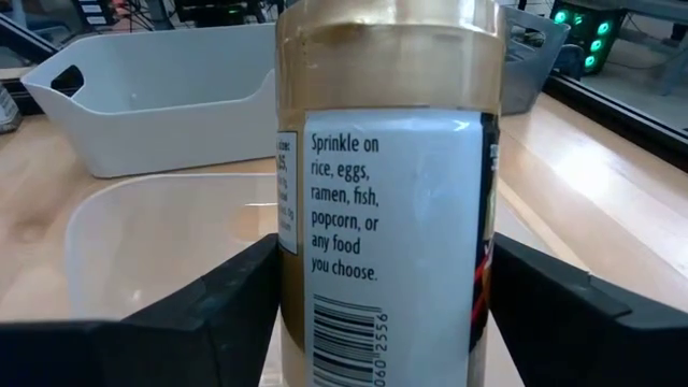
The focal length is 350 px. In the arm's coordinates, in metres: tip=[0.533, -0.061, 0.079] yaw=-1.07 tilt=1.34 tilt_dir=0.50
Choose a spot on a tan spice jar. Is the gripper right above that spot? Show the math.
Tan spice jar: at (387, 194)
Where the gripper would land: (377, 252)
Gap right in the image ≈ 0.000 m
Gap up in the image ≈ -0.021 m (measured parallel to the ground, though from here the point appears above the landing spot)
Image right, in the arm's axes = (cos(yaw), sin(yaw)) = (cos(-1.07), sin(-1.07)) = (0.480, -0.877)
Image up, in the arm's axes = (-sin(yaw), cos(yaw)) = (0.877, 0.480)
Move = gap right × image right + gap up × image up = 0.000 × (0.480, -0.877) + (-0.021) × (0.877, 0.480) = (-0.018, -0.010) m
Target = tip + move = (0.533, -0.061) + (-0.018, -0.010) = (0.515, -0.071) m
Length of the move = √((-0.018)² + (-0.010)²) = 0.021 m
Lined up (within 0.02 m)? 0.021 ≥ 0.02, so no
